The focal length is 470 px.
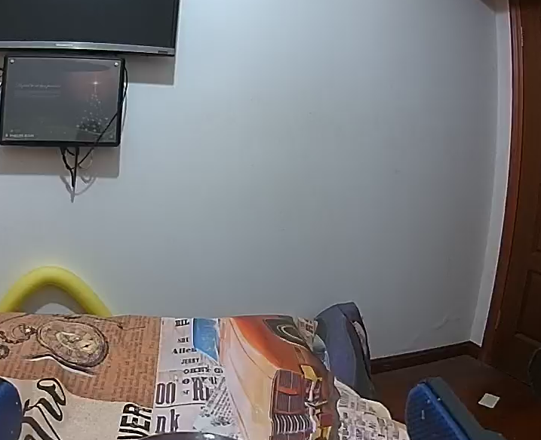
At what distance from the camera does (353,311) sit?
1.758 m

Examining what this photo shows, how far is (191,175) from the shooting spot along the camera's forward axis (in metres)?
1.588

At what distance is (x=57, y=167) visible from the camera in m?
1.394

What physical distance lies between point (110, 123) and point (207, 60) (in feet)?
1.395

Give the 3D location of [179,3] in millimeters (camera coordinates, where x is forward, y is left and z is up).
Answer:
(1488, 298, 767)

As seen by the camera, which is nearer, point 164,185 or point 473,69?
point 164,185

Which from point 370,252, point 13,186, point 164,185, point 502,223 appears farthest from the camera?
point 502,223

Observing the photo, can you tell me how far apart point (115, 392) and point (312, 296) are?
1296 millimetres

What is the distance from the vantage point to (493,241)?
7.421 feet

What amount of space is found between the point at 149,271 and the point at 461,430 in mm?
1558

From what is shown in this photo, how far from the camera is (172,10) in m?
1.418

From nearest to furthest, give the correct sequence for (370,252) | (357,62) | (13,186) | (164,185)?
(13,186)
(164,185)
(357,62)
(370,252)

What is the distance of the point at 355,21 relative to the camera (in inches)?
70.34

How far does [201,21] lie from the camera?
152.8 centimetres

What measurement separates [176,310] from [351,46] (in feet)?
4.090

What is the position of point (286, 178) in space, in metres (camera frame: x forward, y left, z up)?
(1.742, -0.061, 0.156)

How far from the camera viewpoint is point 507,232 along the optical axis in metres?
2.172

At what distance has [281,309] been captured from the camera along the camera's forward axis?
181.7 cm

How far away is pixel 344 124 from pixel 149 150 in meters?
0.780

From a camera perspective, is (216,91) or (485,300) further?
(485,300)

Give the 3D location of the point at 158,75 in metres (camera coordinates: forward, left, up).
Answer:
(1.495, 0.369, 0.494)

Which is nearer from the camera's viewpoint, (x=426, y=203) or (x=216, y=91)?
(x=216, y=91)

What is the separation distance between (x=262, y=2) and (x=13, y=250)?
4.109ft
